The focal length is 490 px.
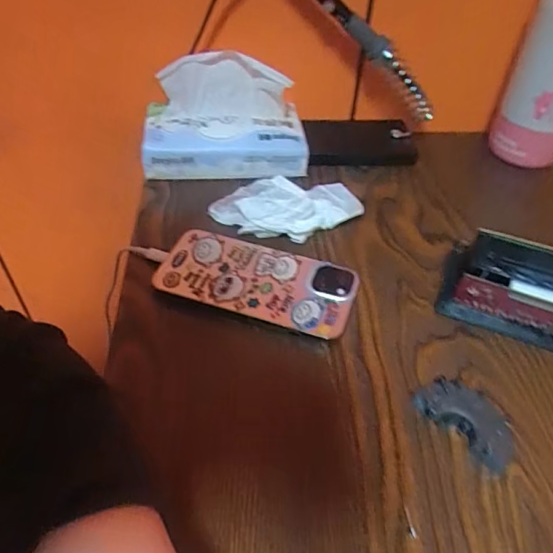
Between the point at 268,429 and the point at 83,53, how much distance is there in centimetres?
32.3

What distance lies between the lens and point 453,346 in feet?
1.11

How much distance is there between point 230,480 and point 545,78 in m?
0.40

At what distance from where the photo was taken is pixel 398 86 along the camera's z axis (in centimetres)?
45.1

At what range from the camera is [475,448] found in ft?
0.91

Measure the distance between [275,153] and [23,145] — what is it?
29.8 cm

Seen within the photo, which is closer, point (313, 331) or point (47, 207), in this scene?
point (313, 331)

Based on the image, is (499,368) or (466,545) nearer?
(466,545)

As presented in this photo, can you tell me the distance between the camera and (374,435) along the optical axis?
294mm

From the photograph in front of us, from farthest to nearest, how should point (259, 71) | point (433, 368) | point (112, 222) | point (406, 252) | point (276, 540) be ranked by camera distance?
1. point (112, 222)
2. point (259, 71)
3. point (406, 252)
4. point (433, 368)
5. point (276, 540)

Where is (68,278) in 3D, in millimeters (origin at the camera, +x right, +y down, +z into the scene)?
(-288, 2, 679)

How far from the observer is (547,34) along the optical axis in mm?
400

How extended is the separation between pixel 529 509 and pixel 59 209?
0.57m

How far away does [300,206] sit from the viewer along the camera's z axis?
39.6 centimetres

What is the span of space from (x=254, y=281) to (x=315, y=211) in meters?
0.08

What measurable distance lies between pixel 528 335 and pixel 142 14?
320 millimetres

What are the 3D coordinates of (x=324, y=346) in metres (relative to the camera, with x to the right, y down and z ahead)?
(0.033, 0.048, 0.334)

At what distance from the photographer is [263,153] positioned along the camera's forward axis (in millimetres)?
450

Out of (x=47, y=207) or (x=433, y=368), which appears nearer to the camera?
(x=433, y=368)

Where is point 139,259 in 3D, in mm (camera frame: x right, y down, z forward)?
(-112, -14, 401)

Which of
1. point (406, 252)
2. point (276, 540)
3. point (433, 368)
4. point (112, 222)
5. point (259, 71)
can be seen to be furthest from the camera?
point (112, 222)

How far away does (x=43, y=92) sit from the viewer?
47.7 centimetres

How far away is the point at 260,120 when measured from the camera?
462mm
